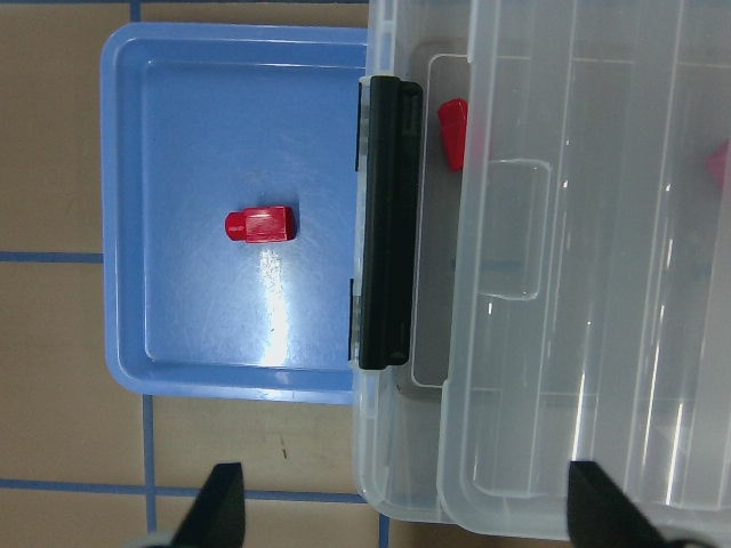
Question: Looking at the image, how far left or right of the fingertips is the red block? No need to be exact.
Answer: 11 cm left

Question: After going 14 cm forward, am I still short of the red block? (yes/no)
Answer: yes

